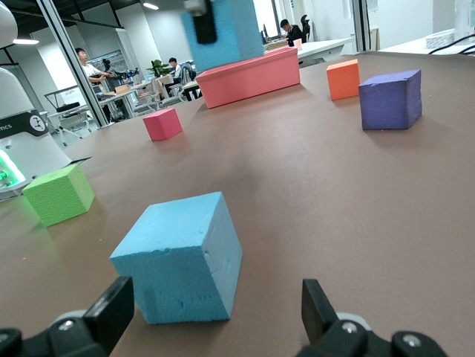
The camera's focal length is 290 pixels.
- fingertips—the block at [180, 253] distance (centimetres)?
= 2.9
